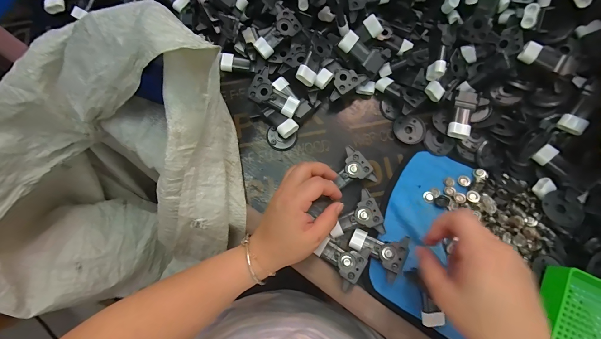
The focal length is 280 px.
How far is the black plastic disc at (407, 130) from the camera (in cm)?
38.0
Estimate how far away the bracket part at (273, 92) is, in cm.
36.2
